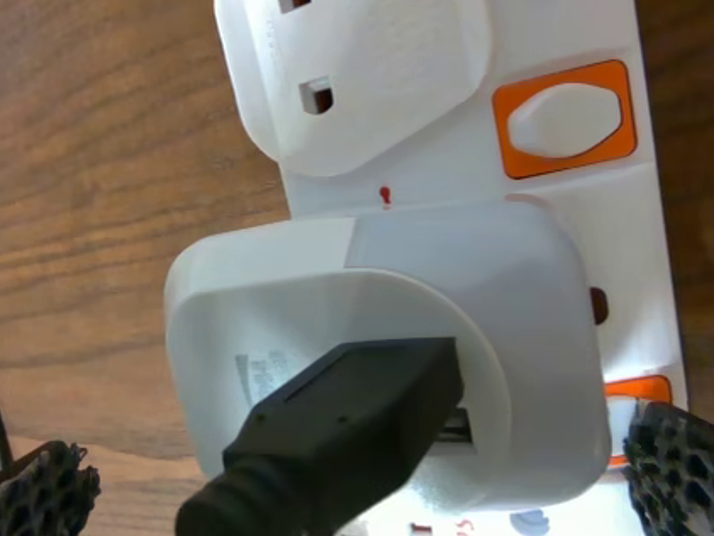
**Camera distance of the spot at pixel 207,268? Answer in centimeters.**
Around 9 cm

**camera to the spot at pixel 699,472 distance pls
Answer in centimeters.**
Around 8 cm

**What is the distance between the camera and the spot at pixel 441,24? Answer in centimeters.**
Around 9 cm

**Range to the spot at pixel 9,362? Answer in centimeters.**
Around 20 cm

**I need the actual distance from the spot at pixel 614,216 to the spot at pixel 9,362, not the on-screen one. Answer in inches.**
Around 8 in

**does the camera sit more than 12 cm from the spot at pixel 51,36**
Yes

